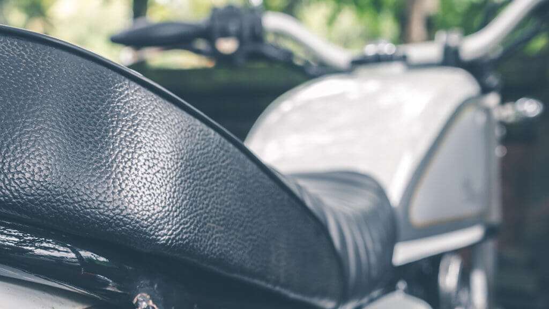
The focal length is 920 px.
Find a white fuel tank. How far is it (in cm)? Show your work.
Position in the image: (394, 145)
Edge pixels: (276, 101), (491, 184)
Size in the image = √((491 - 276)² + (184 - 101)²) = 230 px
Physical size ≈ 26.3 cm
Depth = focal length × physical size / size in the image = 920 × 26.3 / 230 = 105.2 cm
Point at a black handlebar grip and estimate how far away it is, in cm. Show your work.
Position in the image: (161, 34)
Edge pixels: (110, 38), (206, 30)
Size in the image = √((206 - 110)² + (38 - 30)²) = 96 px
Physical size ≈ 12.3 cm
Depth = focal length × physical size / size in the image = 920 × 12.3 / 96 = 117.9 cm
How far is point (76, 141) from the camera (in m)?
0.627
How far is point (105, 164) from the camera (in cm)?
63.2
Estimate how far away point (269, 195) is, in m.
0.702
